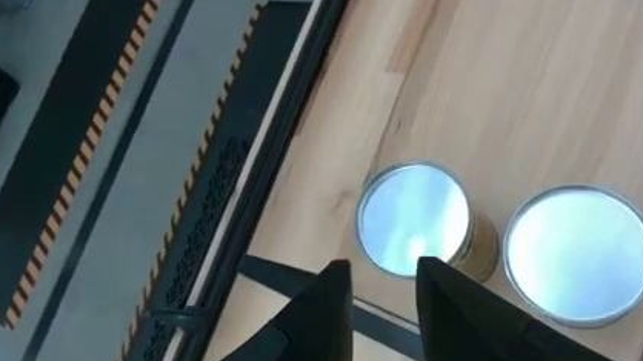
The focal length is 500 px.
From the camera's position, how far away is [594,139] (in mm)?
361

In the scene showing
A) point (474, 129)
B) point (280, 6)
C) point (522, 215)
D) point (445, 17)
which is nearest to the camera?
point (522, 215)

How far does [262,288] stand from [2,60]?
258.4 cm

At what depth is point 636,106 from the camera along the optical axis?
1.124 feet

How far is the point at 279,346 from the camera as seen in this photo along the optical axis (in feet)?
0.216

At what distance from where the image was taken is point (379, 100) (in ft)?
1.566

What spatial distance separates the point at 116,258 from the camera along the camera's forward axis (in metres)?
1.741

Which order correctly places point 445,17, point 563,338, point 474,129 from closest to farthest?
point 563,338 → point 474,129 → point 445,17

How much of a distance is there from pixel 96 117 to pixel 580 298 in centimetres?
207.1

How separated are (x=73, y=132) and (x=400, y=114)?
75.75 inches

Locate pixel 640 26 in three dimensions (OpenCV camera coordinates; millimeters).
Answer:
(232, -112, 356)

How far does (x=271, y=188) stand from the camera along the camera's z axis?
0.504 metres

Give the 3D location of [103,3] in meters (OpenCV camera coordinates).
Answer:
(-0.957, -0.777, 2.229)

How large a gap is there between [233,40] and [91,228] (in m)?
0.861

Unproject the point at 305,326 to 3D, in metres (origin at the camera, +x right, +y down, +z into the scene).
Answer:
(-0.002, 0.021, 0.072)

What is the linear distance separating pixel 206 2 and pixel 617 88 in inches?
72.27

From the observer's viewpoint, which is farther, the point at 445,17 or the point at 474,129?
the point at 445,17

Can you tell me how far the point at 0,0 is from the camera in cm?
258.8

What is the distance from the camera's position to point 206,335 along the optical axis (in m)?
0.475

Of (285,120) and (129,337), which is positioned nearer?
(285,120)

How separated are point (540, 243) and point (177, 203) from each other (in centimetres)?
156.4

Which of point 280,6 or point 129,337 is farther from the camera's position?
point 280,6

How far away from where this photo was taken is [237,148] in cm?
100.8
